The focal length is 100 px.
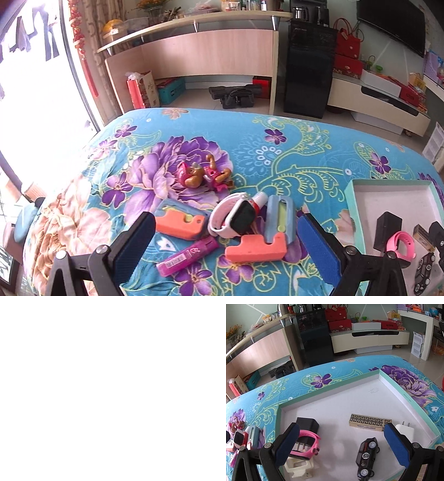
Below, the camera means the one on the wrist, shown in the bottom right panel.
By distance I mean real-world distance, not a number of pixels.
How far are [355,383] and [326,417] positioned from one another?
0.12m

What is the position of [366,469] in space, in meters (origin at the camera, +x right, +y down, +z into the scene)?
(0.041, 0.104, 0.106)

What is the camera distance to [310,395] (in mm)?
251

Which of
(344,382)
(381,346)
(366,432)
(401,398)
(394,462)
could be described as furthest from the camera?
(381,346)

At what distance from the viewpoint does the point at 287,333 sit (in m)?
0.78

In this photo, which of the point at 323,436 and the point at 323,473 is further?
the point at 323,436

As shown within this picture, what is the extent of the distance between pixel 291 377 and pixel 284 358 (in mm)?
1311

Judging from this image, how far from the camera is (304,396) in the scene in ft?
0.81

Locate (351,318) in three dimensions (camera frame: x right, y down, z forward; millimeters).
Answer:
(220, -1115, 1240)

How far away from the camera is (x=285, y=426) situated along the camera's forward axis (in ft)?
0.73

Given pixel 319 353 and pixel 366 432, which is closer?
pixel 366 432

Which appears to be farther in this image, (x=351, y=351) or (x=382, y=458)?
(x=351, y=351)

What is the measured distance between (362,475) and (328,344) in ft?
4.08

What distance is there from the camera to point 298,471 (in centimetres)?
12.2

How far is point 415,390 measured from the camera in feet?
0.72

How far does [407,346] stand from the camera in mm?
1507

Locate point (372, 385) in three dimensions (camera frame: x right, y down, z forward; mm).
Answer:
(102, -20, 264)

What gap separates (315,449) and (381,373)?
24.5 centimetres

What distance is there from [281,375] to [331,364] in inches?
40.52

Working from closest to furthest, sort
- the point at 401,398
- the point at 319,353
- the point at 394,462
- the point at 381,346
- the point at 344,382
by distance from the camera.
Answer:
the point at 394,462, the point at 401,398, the point at 344,382, the point at 319,353, the point at 381,346

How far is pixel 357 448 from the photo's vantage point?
0.524 feet

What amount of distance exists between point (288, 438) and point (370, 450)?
11.1 centimetres

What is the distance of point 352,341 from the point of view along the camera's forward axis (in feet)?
3.85
